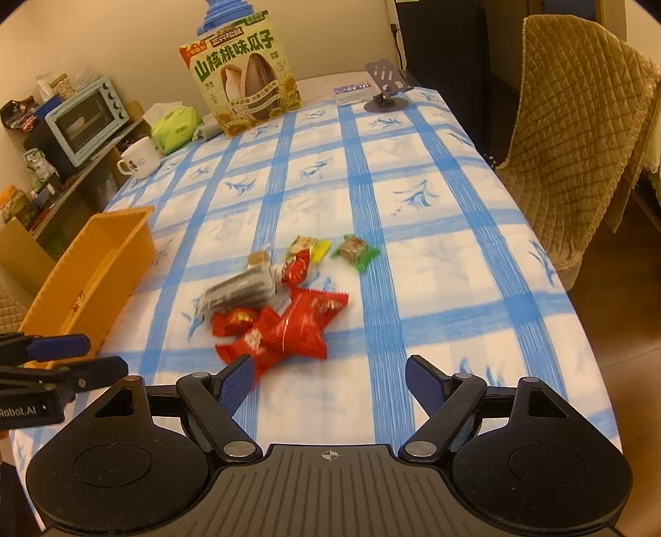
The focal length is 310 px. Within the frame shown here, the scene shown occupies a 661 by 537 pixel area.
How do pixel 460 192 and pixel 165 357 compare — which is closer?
pixel 165 357

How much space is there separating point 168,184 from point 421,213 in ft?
1.630

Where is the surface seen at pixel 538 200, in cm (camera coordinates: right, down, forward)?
(58.4, -23.9, 70.0)

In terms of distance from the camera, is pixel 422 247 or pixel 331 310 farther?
pixel 422 247

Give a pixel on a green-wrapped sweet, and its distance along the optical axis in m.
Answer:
(355, 252), 0.279 m

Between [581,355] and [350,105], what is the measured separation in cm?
58.3

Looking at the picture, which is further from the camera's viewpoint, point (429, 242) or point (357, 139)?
point (357, 139)

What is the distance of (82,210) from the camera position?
1.150 m

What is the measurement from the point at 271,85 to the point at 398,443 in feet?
2.170

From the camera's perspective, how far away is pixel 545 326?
20.1 cm

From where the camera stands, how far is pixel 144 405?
0.066 m

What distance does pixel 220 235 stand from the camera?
374 mm

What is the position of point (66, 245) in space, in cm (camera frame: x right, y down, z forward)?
(-123.6, -18.9, 103.8)

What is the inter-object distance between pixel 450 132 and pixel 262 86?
0.398m

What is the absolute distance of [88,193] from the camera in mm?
1140

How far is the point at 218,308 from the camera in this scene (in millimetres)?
270

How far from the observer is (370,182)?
36.4cm

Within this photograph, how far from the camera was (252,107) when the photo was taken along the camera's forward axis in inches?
22.22
